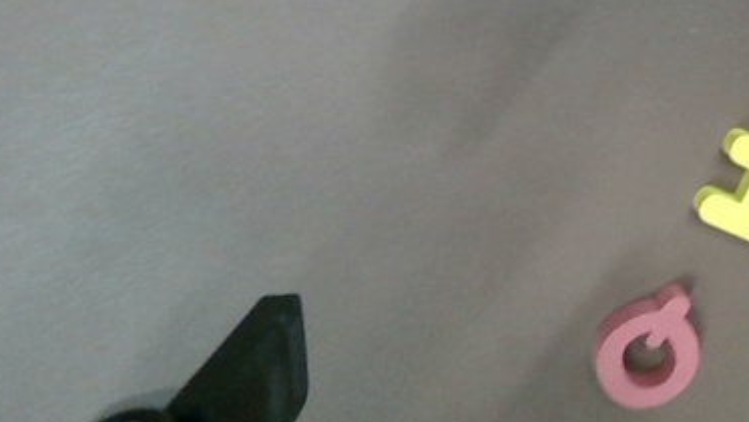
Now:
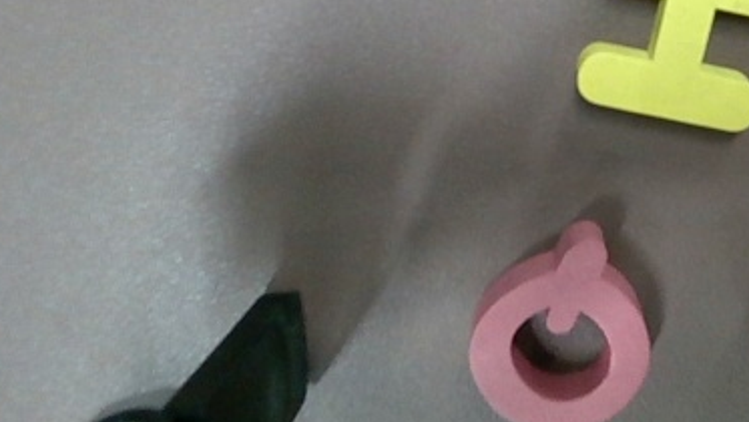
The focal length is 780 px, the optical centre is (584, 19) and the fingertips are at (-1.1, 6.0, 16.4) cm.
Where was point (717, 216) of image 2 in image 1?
out of view
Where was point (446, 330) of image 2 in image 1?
[579, 338]
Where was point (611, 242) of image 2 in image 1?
[691, 298]
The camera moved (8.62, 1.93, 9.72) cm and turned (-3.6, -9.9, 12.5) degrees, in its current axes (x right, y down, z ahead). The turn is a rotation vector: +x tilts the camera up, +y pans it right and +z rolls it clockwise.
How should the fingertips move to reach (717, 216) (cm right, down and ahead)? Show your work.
Match in image 1: out of view, so can't triangulate
Estimated depth ≈ 14.4 cm
Right of the camera = (x - centre x) * depth / focal length = (717 - 584) * 14.4 / 780 = 2.5 cm
Down from the camera = (y - centre y) * depth / focal length = (216 - 19) * 14.4 / 780 = 3.6 cm
From the fingertips = (right, down, depth) - fingertips = (2.5, 3.6, 14.4) - (-1.1, 6.0, 16.4) = (3.6, -2.4, -2.0) cm
Would closing now pinch that exact spot? no
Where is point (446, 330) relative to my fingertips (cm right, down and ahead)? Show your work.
Match in image 1: (579, 338)
Lens distortion: small
Corrected for the turn = (579, 338) rotated by (3.6, 9.9, -12.5) degrees = (777, 267)
Disparity in x = 777 - 446 = 331 px
Pixels from centre = 777 - 584 = 193 px
Depth = (focal length * move right - pixels from centre * move ahead) / disparity = (780 * 8.62 - 193 * 9.72) / 331 = (6723.6 - 1875.96) / 331 = 4847.64 / 331 = 14.6 cm
Right of the camera = (x - centre x) * depth / focal length = (446 - 584) * 14.6 / 780 = -2.6 cm
Down from the camera = (y - centre y) * depth / focal length = (330 - 19) * 14.6 / 780 = 5.8 cm
From the fingertips = (right, down, depth) - fingertips = (-2.6, 5.8, 14.6) - (-1.1, 6.0, 16.4) = (-1.5, -0.2, -1.8) cm
Would closing now pinch that exact spot? yes
